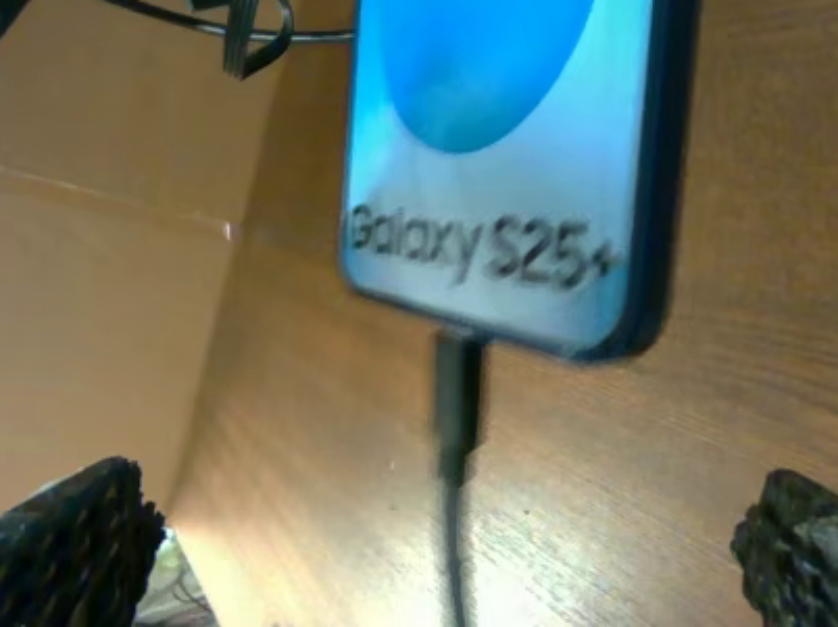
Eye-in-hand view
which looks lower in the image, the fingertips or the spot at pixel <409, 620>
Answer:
In the image, the spot at pixel <409, 620> appears lower than the fingertips.
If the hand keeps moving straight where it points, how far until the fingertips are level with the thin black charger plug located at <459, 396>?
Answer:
Roughly 0.024 m.
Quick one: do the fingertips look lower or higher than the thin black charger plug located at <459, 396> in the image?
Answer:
In the image, the fingertips appear lower than the thin black charger plug located at <459, 396>.
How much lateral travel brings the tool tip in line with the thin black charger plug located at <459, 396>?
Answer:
Roughly 0.001 m to the right.
